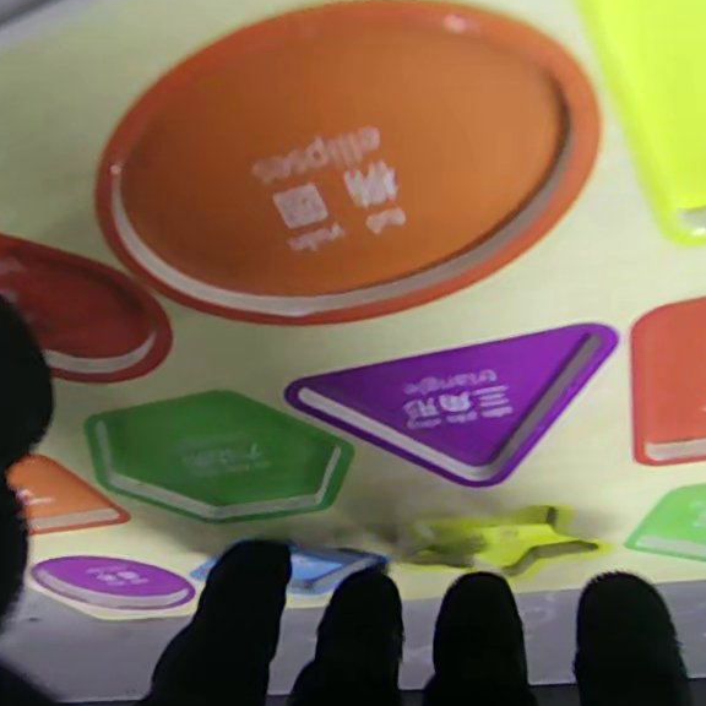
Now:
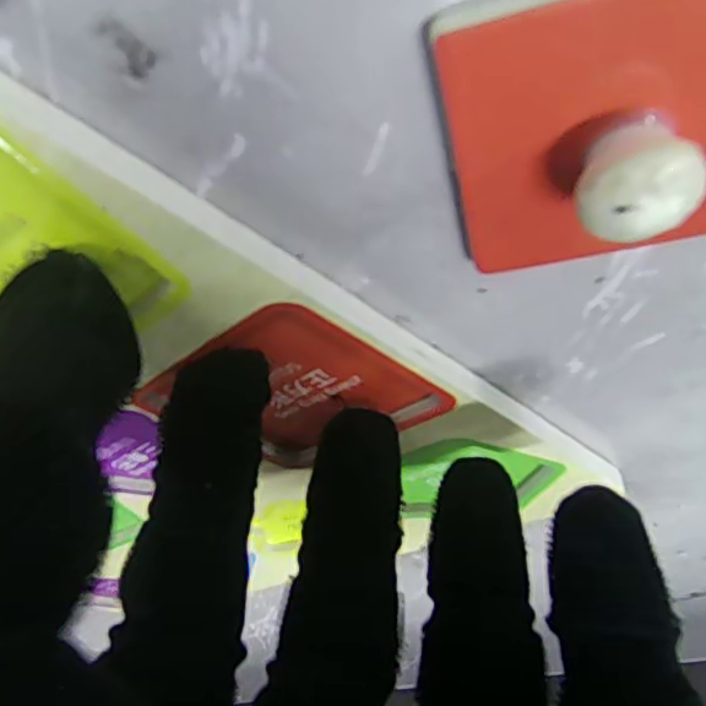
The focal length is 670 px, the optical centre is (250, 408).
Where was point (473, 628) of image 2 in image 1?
moved
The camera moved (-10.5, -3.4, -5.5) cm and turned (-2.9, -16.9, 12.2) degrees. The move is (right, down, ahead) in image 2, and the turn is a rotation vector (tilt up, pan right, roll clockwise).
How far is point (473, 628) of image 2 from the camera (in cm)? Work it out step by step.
Same point in image 1: it moved, so can't triangulate
Estimated depth ≈ 12.7 cm
